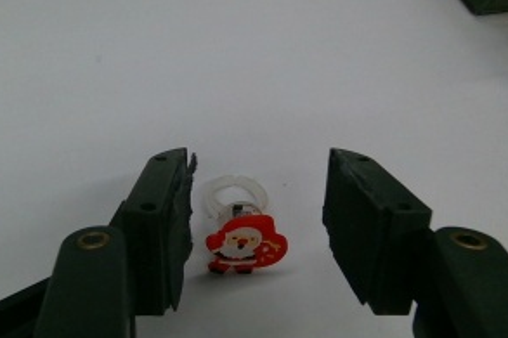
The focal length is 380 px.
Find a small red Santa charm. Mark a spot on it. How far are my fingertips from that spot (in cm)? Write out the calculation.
Where the fingertips would meet: at (264, 201), depth ~ 11.4 cm
Small red Santa charm: at (247, 245), depth ~ 11.4 cm
Forward = object depth - fingertip depth = 11.4 - 11.4 = 0.0 cm
Right of the fingertips ~ -0.5 cm
Down from the fingertips ~ 1.3 cm
Total distance = sqrt(forward**2 + right**2 + down**2) = sqrt(0.0**2 + (-0.5)**2 + 1.3**2) = 1.4 cm
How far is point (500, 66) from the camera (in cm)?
20.3
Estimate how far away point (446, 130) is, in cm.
17.3
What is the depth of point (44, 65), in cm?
14.8
